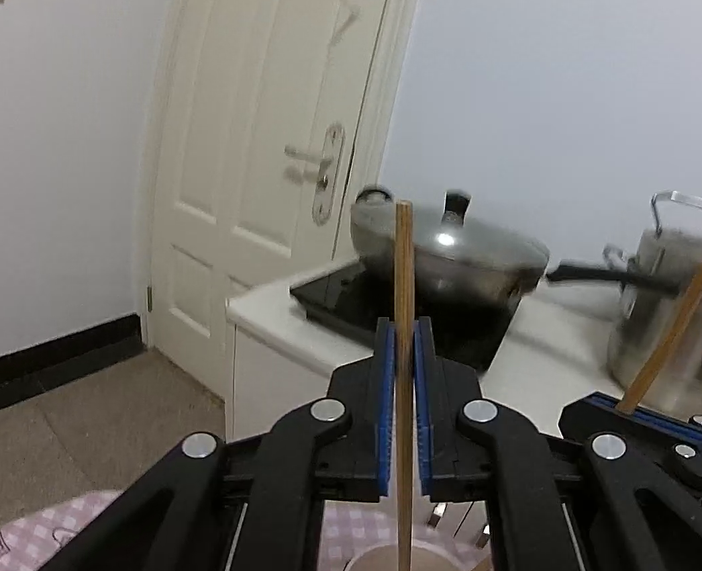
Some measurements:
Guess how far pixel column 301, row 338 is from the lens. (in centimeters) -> 53.4 centimeters or so.
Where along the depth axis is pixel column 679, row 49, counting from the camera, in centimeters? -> 52.8 centimeters, roughly.
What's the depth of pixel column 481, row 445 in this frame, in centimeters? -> Roughly 7.6 centimeters from the viewpoint.
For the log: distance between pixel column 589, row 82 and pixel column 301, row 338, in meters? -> approx 0.715 meters
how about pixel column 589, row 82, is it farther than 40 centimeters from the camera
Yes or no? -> Yes.
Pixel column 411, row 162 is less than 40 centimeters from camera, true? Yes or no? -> No.
